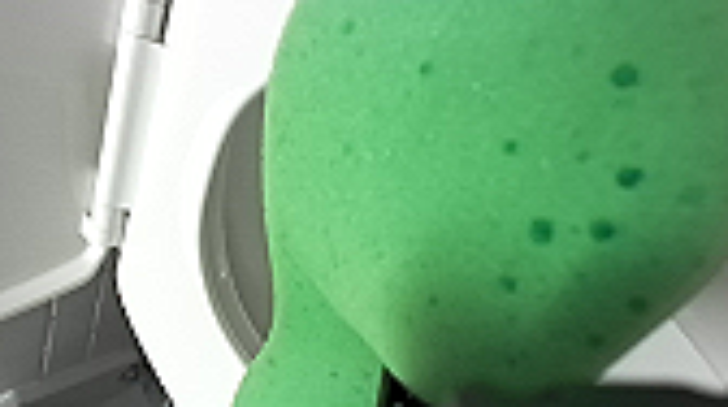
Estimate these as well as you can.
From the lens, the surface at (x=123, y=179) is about 27.5 centimeters away.
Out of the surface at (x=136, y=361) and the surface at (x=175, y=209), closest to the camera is the surface at (x=175, y=209).
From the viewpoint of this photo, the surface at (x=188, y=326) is 28.0 centimeters away.
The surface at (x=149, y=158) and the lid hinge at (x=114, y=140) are 2.6 centimeters apart.
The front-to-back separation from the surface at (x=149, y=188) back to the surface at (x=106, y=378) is 53.9 centimeters.
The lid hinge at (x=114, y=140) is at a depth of 26.4 centimeters.
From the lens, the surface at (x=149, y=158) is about 26.6 centimeters away.
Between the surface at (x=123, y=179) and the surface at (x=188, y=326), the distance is 11.8 centimeters.
